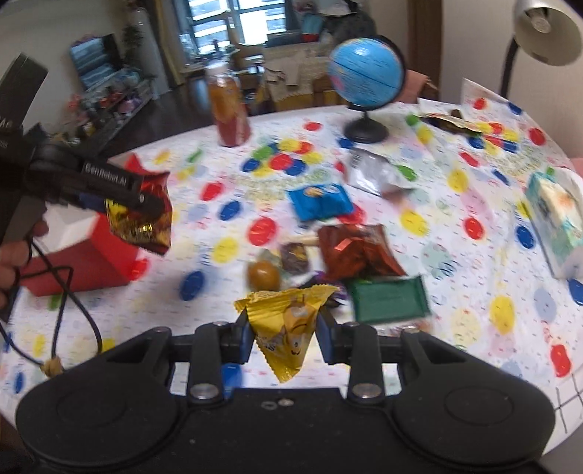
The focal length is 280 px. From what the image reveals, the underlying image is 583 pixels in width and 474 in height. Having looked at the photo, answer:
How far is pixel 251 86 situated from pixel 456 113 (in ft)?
8.969

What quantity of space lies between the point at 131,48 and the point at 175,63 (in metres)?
0.918

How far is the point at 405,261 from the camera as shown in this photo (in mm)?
321

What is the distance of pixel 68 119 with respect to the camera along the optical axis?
7.065 ft

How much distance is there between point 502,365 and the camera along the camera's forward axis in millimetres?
209

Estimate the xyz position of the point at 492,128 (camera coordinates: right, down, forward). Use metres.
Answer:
(0.471, -0.259, 0.482)

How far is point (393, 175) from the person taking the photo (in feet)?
1.246

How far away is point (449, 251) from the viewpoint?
320 mm

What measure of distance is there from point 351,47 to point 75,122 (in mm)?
3343

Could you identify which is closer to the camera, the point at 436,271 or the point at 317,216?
the point at 436,271

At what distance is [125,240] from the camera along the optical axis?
237 millimetres

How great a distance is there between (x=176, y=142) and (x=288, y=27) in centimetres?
452.1

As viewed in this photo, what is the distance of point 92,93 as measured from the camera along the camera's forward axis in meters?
2.513

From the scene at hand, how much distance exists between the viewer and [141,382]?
53 mm

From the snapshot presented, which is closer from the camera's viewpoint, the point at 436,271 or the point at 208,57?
the point at 436,271

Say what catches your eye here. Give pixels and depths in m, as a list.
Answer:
- yellow packet (288, 325): 0.121 m

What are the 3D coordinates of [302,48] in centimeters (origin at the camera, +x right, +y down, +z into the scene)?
(10.8, -178.8, 217.4)

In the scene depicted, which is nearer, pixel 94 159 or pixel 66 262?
pixel 94 159
